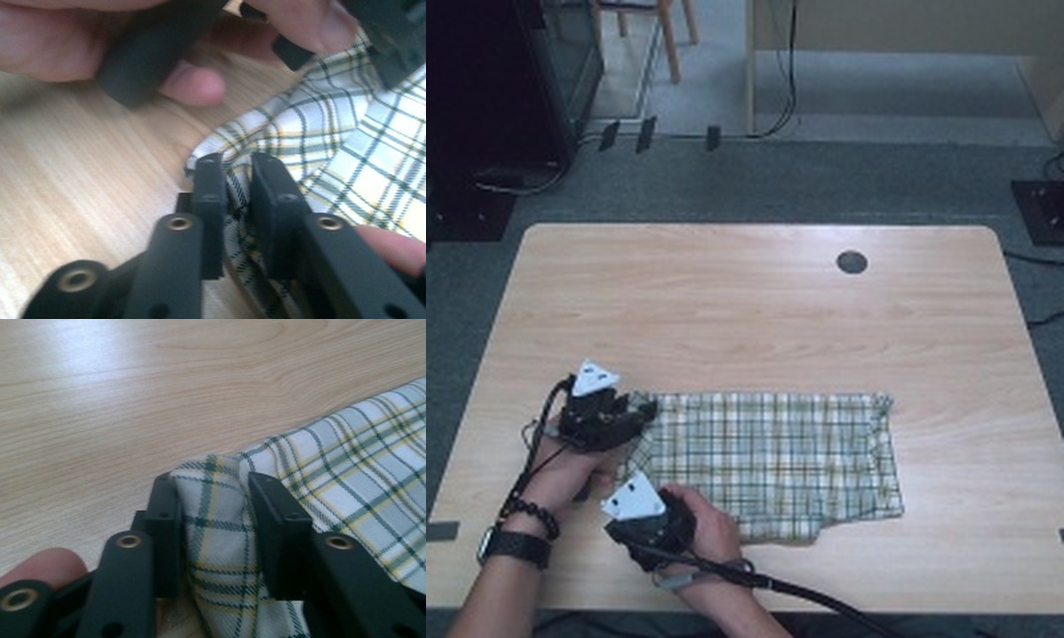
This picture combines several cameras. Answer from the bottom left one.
### What's the distance from my viewpoint to the plaid cloth at (213, 519), in metres?
0.080 m, roughly.

### what is distance of the point at (103, 339) to the camera
Use metres.
Close to 0.157 m.

### 0.2 m — is the point at (387, 464) closer than that to the camera? (Y/N)
Y

### Work out how far the point at (326, 346) is from the camera's viewpoint. Use metres.
0.206 m from the camera.

### which is deeper the point at (208, 541) or the point at (255, 475)
The point at (255, 475).

### Any idea how far the point at (103, 339) is from the plaid cloth at (213, 519), in metres?
About 0.133 m.

### Distance, the point at (326, 346) to the point at (255, 475), in metres?
Looks like 0.154 m.

